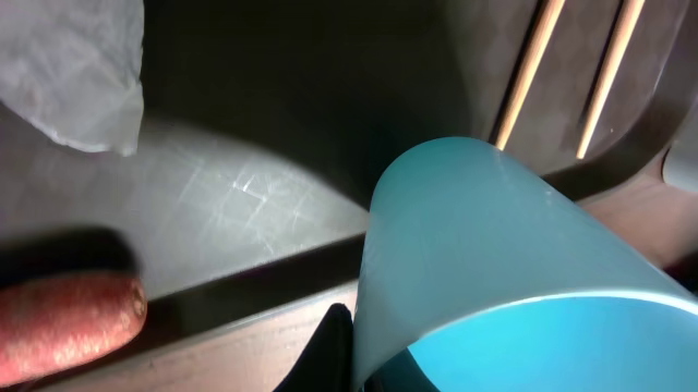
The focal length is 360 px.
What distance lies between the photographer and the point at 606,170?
18.4cm

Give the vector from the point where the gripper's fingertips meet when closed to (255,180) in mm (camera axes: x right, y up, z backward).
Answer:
(-32, 39, -27)

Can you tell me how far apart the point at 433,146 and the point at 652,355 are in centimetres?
8.8

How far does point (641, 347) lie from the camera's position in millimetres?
93

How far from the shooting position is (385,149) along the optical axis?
0.444 ft

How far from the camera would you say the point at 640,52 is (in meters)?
0.159

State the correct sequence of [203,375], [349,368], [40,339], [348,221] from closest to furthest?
[349,368]
[40,339]
[348,221]
[203,375]

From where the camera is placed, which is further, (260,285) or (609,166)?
(609,166)

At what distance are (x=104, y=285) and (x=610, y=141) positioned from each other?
0.752ft

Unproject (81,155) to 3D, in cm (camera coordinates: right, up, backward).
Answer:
(-7.6, 1.2, -9.9)

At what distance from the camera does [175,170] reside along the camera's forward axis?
4.36 inches

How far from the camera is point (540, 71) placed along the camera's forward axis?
14.4 cm

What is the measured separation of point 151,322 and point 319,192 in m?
0.078

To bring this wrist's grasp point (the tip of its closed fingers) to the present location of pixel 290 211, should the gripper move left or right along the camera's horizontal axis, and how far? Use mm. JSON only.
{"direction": "left", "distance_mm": 22}

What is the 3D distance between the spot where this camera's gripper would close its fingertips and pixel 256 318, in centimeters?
5.4

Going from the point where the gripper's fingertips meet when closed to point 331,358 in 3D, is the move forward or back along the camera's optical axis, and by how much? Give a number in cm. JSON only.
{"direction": "back", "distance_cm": 2.9}

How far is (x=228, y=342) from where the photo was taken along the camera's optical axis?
0.163 metres

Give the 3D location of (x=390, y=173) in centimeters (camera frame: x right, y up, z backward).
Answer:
(1.5, 0.9, -13.2)

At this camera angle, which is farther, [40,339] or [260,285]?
[260,285]

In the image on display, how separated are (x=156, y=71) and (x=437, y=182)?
0.085 meters

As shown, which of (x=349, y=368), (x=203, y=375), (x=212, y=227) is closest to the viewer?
(x=349, y=368)

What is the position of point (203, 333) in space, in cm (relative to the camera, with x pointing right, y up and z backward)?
(-5.4, -5.0, -12.9)

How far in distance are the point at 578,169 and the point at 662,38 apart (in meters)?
0.066

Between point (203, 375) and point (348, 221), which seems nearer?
point (348, 221)

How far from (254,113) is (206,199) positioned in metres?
0.034

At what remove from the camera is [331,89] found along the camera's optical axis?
11.6cm

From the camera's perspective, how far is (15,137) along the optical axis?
92mm
